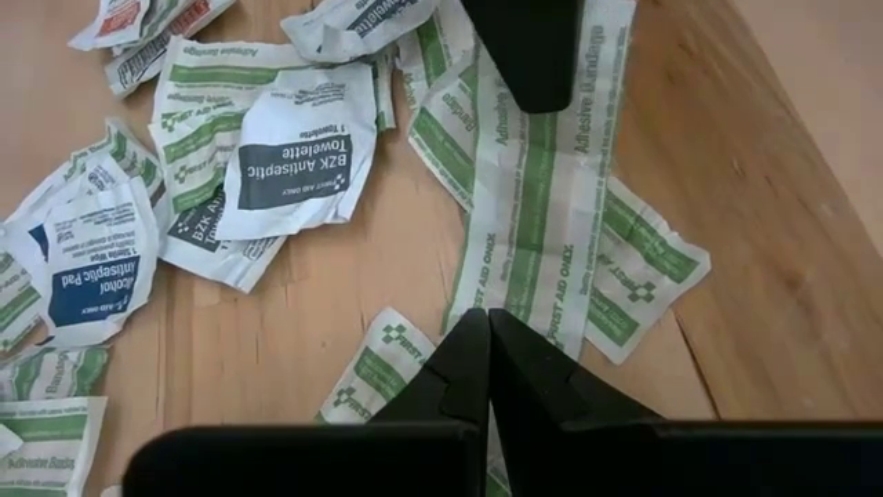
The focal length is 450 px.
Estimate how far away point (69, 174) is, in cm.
16.3
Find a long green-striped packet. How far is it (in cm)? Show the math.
Pixel: (50, 372)
Edges: (54, 348), (54, 398)
Size in the image = 398 - 348 = 50 px
Real size ≈ 1.6 cm
Distance = focal length * real size / size in the image = 450 * 1.6 / 50 = 14.4 cm
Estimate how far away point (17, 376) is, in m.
0.141
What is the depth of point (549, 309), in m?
0.109
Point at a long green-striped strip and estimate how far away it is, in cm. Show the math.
Pixel: (627, 222)
Edges: (605, 208), (689, 275)
Size in the image = sqrt((689 - 605)^2 + (275 - 208)^2) = 107 px
Real size ≈ 2.5 cm
Distance = focal length * real size / size in the image = 450 * 2.5 / 107 = 10.5 cm
